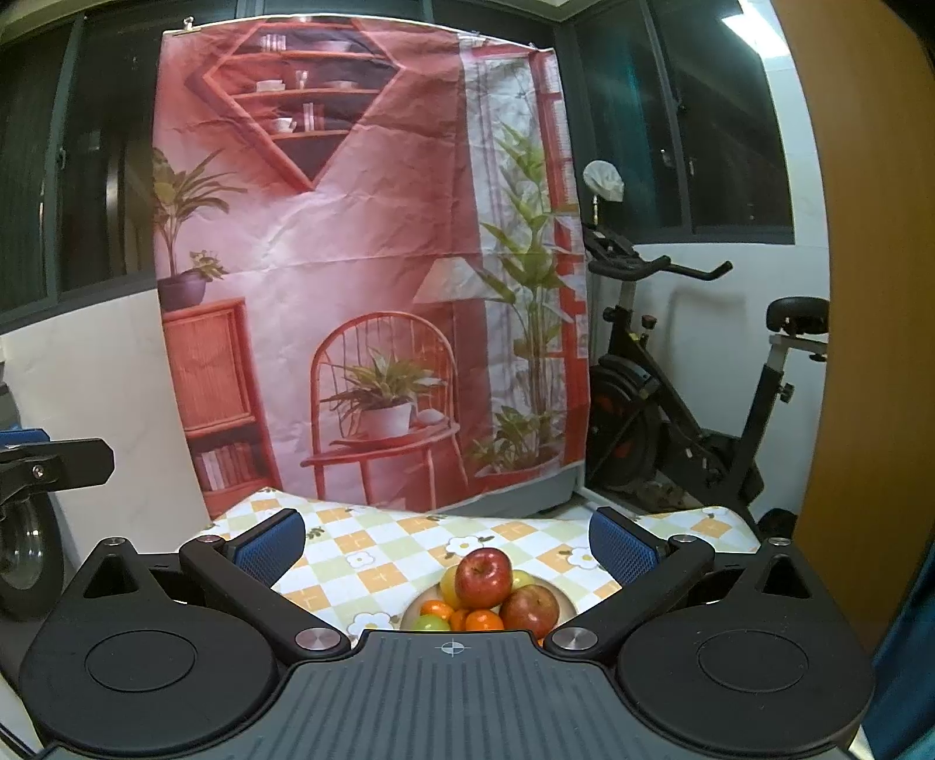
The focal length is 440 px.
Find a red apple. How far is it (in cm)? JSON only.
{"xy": [485, 573], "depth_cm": 41.4}
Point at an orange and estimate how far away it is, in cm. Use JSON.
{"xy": [482, 618], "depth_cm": 39.1}
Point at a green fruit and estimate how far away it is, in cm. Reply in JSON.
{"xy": [426, 621], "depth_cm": 41.3}
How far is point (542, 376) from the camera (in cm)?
136.0
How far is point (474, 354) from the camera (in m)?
1.236
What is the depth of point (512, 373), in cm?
131.1
